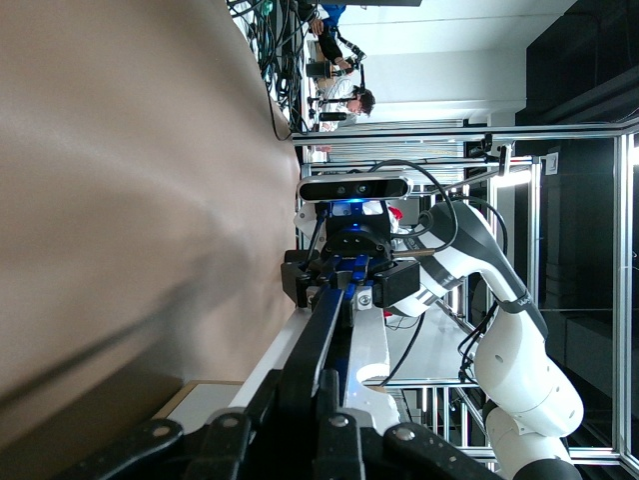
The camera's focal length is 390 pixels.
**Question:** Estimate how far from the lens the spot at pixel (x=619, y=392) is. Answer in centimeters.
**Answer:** 131.4 cm

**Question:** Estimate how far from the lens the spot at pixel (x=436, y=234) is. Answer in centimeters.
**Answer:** 53.5 cm

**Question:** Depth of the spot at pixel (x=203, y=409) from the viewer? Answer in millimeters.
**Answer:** 388 mm

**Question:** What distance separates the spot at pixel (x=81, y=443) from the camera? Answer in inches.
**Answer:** 10.9 in

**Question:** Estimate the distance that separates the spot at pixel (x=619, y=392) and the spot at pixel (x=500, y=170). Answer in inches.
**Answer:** 33.9 in

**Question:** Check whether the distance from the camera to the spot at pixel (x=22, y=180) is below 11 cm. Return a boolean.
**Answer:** False

